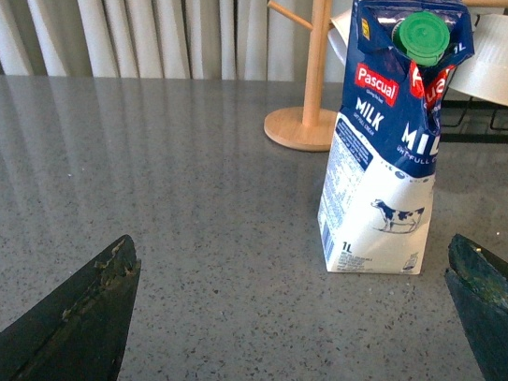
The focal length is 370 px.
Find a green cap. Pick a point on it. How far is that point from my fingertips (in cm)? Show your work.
Where the fingertips would meet: pixel (285, 241), depth ≈ 10.2 cm
Green cap: pixel (422, 35), depth ≈ 21.9 cm
Forward = object depth - fingertip depth = 21.9 - 10.2 = 11.7 cm
Right of the fingertips ≈ 9.1 cm
Down from the fingertips ≈ -9.6 cm
Distance = √(forward² + right² + down²) = √(11.7² + 9.1² + (-9.6)²) = 17.7 cm
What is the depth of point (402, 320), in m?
0.26
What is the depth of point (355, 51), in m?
0.26
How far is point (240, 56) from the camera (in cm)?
71.4
